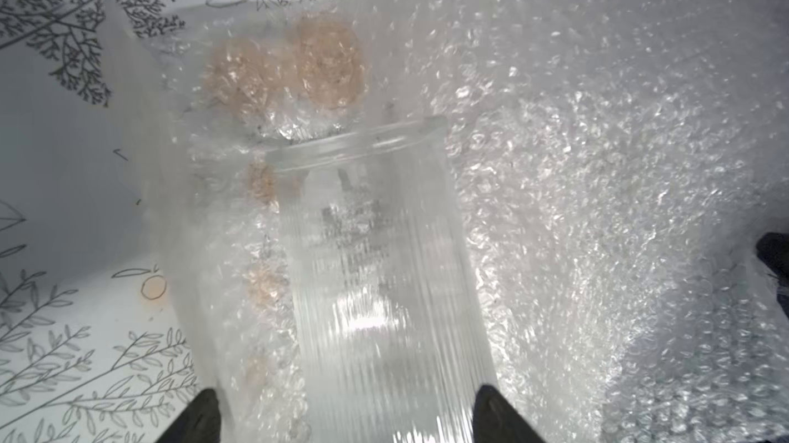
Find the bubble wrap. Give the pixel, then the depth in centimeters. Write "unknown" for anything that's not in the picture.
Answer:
(x=583, y=160), 17.9 cm
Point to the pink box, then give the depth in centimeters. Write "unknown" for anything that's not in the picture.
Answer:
unknown
